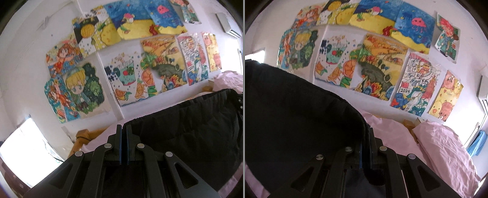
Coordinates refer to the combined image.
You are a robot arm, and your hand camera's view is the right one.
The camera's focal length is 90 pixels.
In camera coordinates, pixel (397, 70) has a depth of 48.8 cm.
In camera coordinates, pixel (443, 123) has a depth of 58.6 cm.
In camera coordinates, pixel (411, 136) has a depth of 41.1 cm.
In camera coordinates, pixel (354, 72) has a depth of 51.9 cm.
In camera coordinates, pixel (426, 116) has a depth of 58.4 cm.
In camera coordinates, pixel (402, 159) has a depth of 6.3 cm.
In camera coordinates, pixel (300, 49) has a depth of 46.3 cm.
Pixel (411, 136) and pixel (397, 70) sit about 36.9 cm from each other.
